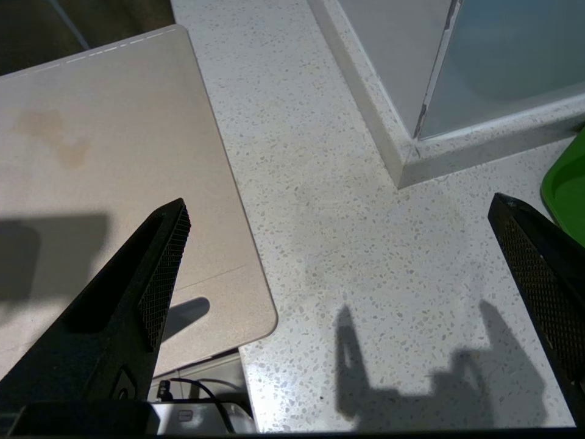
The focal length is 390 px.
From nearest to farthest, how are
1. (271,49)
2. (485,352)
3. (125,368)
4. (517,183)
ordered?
(125,368) < (485,352) < (517,183) < (271,49)

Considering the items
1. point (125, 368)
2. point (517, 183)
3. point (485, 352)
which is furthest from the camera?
point (517, 183)

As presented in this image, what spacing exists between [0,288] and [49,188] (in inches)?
3.96

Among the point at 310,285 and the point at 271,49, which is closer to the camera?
the point at 310,285

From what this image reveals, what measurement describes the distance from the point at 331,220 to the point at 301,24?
0.26 m

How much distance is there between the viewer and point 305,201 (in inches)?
14.10

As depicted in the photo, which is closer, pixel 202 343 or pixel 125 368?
pixel 125 368

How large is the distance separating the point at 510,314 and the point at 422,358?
0.08 meters

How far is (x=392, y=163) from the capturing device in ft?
1.13

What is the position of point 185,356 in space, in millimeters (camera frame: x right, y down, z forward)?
(-83, 106, 306)

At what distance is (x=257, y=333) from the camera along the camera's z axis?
30.9 centimetres

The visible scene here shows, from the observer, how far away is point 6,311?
1.106 feet

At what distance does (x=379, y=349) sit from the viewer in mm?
298

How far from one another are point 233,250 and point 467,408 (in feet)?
0.71

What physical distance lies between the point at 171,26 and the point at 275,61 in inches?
5.67

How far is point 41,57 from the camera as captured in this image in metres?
0.70

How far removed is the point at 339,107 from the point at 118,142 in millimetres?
229

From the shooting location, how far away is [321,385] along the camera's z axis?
0.951 feet

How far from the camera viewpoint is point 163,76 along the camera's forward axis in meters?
0.44

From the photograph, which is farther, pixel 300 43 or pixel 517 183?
pixel 300 43

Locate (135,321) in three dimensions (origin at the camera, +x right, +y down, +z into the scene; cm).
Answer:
(-3.1, 2.0, 7.9)

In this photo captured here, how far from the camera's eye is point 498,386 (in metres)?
0.28

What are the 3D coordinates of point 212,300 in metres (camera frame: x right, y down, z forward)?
(-0.066, 0.067, 0.324)
